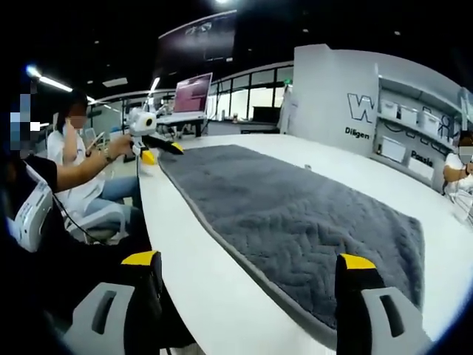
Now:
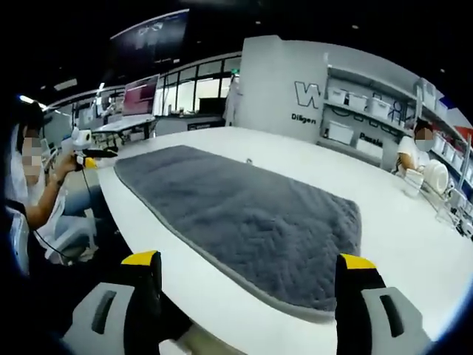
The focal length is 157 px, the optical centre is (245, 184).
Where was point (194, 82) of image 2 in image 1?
[247, 90]
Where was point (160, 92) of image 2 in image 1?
[212, 98]
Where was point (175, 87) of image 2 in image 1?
[228, 94]
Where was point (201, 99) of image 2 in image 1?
[255, 107]
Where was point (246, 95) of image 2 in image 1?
[300, 106]
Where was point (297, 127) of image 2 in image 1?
[351, 142]
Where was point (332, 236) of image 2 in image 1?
[399, 257]
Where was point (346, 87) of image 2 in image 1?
[397, 100]
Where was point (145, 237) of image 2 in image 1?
[174, 231]
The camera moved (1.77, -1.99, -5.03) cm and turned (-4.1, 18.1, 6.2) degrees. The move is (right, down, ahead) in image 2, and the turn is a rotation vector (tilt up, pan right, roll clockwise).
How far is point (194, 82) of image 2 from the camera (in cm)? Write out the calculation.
In image 1: (247, 90)
Lens distortion: too large to triangulate
Estimated depth ≈ 395.0 cm
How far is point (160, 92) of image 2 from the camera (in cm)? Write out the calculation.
In image 1: (212, 98)
Lens distortion: too large to triangulate
Estimated depth ≈ 481.4 cm
